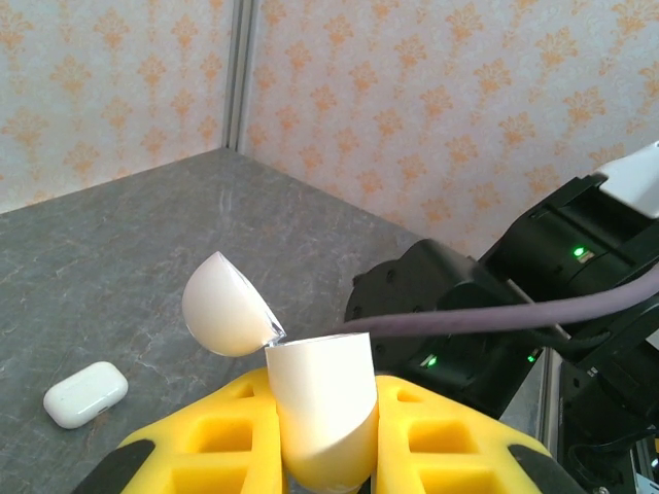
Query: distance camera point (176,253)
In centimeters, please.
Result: Approximately 55.0cm
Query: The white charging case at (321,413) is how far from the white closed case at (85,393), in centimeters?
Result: Approximately 35.0cm
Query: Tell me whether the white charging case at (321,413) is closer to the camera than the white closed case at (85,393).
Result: Yes
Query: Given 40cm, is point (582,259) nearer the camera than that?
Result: Yes
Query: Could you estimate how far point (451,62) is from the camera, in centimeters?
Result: Approximately 65.7cm
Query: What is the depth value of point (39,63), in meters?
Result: Approximately 0.528m
